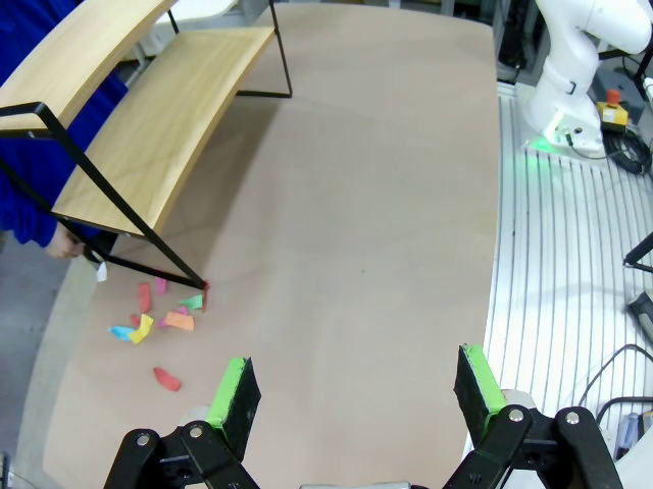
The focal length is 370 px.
**Point (159, 35): how much farther than point (348, 279)?
A) 30.6 inches
B) 19.9 inches**
B)

**In the actual world, point (320, 405) is how far from the shelf at (154, 132)?
A) 9.1 inches
B) 29.8 inches
C) 16.4 inches
D) 54.0 inches**
C)

**What is the Euclidean distance between point (565, 371) and point (312, 316)?
A) 33.1 inches
B) 18.1 inches**
B)

**Is point (565, 371) farther from the camera than point (320, 405), or is it the other way around?
A) point (320, 405)
B) point (565, 371)**
B)

**Work out whether the shelf at (154, 132) or point (453, 42) is the more distant one.
A) the shelf at (154, 132)
B) point (453, 42)**
B)

**From the viewpoint of this shot, is point (277, 296) under 10 inches away?
A) Yes
B) No**
B)

**From where this photo was taken, how far away is point (312, 316)?
A) 27.4 inches
B) 13.3 inches
C) 9.3 inches
D) 19.1 inches**
D)

